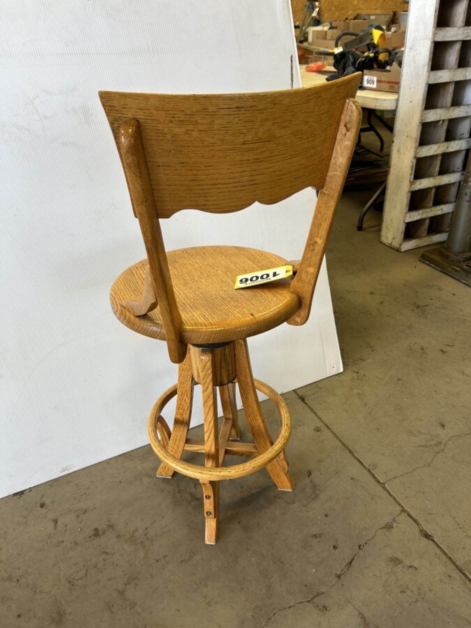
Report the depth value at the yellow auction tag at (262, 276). 142.0cm
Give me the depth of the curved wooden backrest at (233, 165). 112.6cm
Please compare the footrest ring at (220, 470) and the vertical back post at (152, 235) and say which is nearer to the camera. the vertical back post
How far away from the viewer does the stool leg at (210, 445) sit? 162.1cm
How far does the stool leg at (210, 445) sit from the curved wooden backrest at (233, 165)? 78.9cm
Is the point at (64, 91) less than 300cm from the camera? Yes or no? yes
